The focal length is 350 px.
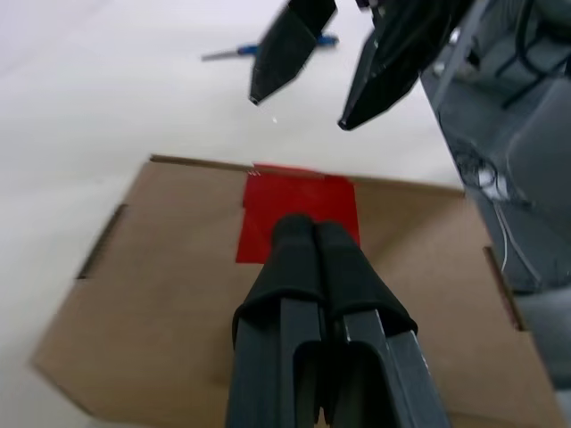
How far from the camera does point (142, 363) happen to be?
0.09 m

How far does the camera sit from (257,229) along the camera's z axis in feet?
0.41

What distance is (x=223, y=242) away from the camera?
0.389 feet

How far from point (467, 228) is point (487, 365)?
51 mm

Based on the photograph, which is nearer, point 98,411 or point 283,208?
point 98,411

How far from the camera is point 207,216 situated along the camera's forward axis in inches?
4.98

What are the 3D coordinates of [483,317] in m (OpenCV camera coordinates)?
(0.061, 0.032, 0.107)

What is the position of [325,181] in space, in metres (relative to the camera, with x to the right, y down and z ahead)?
(0.016, -0.014, 0.141)

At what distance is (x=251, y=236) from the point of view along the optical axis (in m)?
0.12

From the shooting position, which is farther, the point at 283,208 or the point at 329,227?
the point at 283,208

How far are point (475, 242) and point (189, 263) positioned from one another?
3.96 inches

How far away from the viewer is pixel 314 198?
0.14 m

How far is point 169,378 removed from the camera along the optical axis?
91mm

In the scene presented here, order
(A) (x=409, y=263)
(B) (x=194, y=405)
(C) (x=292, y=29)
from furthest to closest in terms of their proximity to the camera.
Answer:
(C) (x=292, y=29), (A) (x=409, y=263), (B) (x=194, y=405)

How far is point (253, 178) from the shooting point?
0.14m

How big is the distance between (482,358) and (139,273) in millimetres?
104

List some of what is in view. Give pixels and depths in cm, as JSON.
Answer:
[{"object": "blue cutter", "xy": [238, 53], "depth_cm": 36.3}]

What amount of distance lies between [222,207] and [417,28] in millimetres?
97
